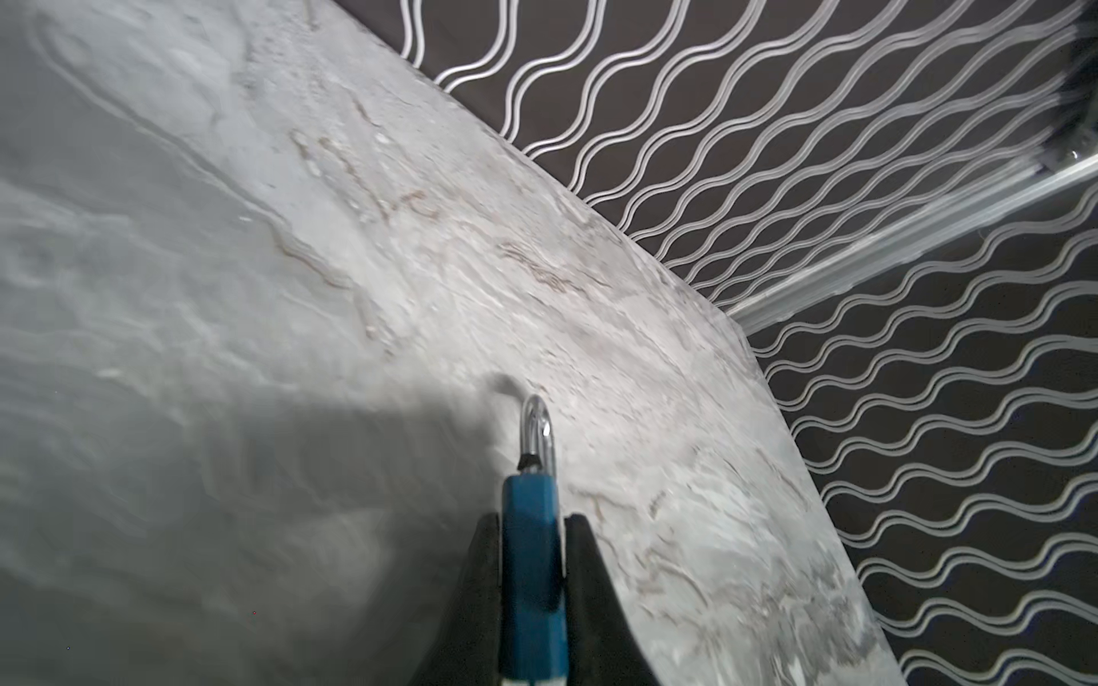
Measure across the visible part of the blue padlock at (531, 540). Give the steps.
True size ≈ 1.4 cm
Edge pixels: (500, 540), (561, 540)
Size in pixels = 561 − 500 = 61 px
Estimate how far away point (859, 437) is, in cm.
49.4
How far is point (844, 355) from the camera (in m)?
0.53
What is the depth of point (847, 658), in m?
0.29
